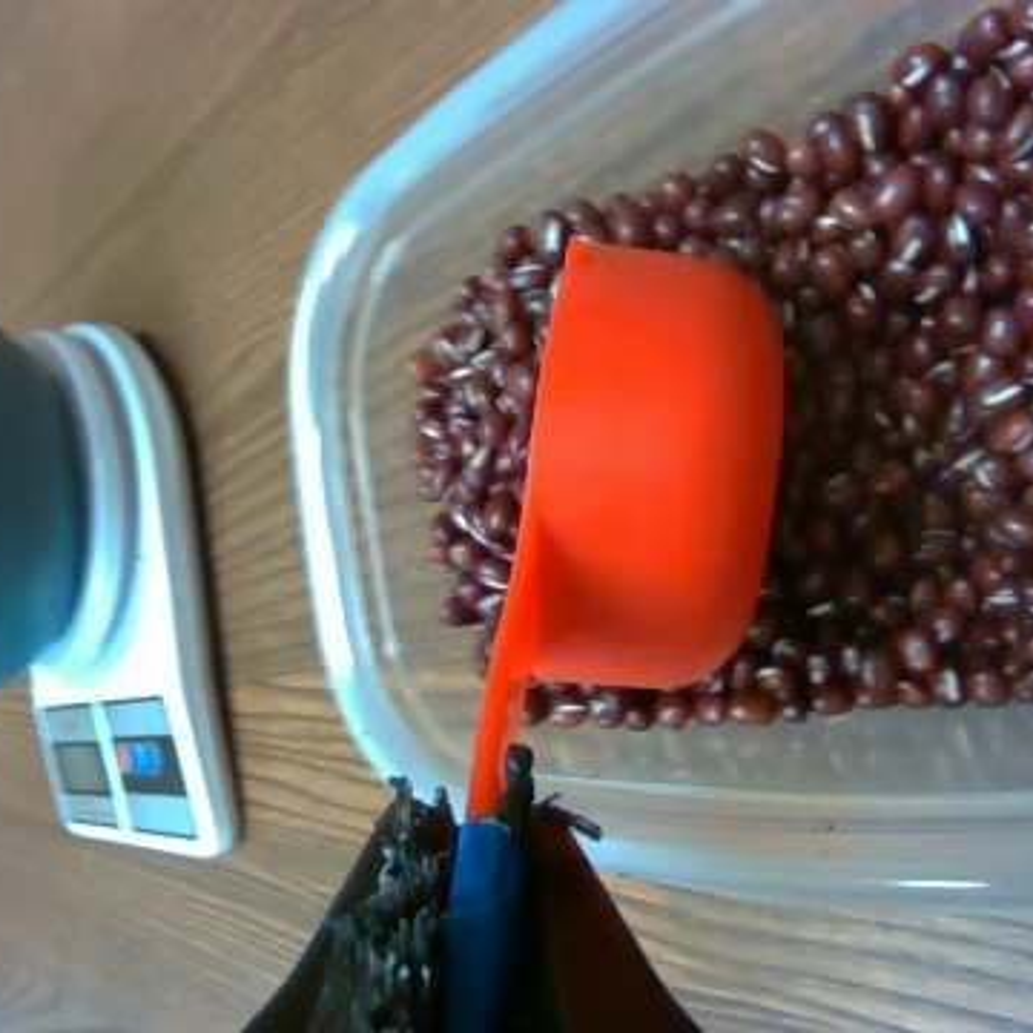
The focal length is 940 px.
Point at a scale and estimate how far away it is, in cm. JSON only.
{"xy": [121, 678], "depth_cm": 36.8}
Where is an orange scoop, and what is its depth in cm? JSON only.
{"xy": [658, 417], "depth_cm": 10.6}
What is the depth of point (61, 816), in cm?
44.0
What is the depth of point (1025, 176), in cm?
11.9
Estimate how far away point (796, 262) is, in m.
0.141
